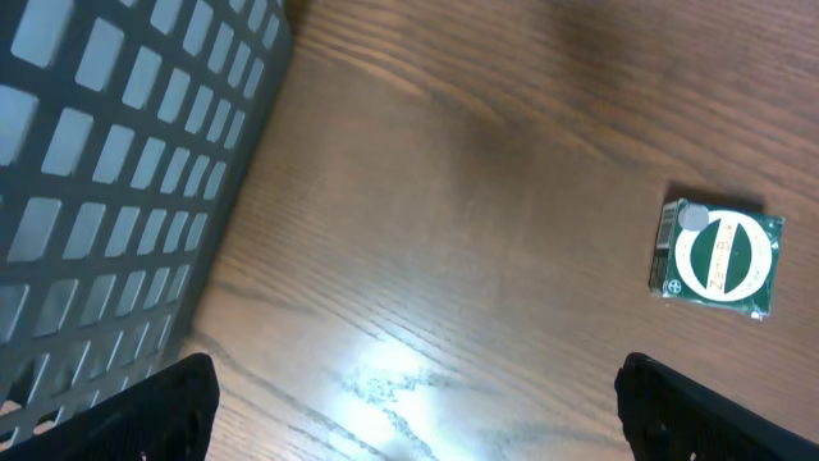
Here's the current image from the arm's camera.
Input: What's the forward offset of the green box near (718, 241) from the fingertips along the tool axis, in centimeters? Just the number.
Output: 15.8
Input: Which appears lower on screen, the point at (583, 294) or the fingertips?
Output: the fingertips
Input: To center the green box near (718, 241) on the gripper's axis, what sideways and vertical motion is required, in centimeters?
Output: 19.2 right / 4.6 down
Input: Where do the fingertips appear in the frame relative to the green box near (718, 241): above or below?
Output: below
